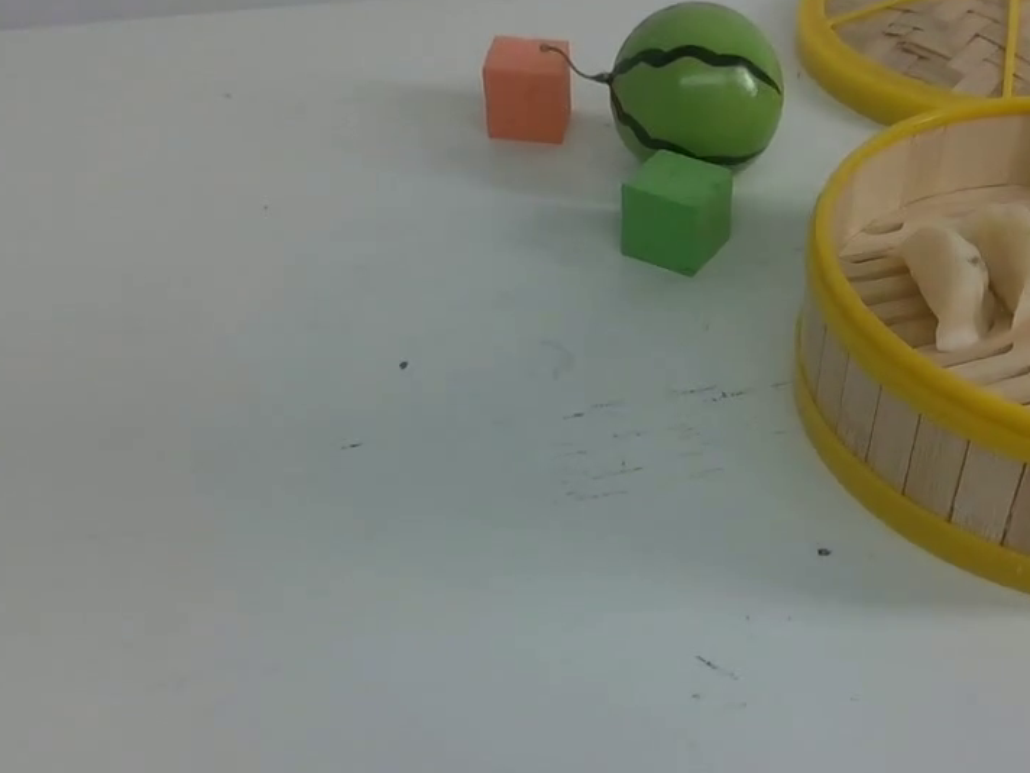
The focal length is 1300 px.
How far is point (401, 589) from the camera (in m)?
0.410
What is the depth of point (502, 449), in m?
0.460
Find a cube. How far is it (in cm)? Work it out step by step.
Pixel: (680, 188)
Opposite edges: (660, 265), (691, 158)
Span in the image = sqrt((691 - 660)**2 + (265 - 158)**2) = 111 px
Physical span ~ 4.6 cm
Distance = focal length * physical span / span in the image = 1300 * 4.6 / 111 = 53.9 cm
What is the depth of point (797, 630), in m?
0.404
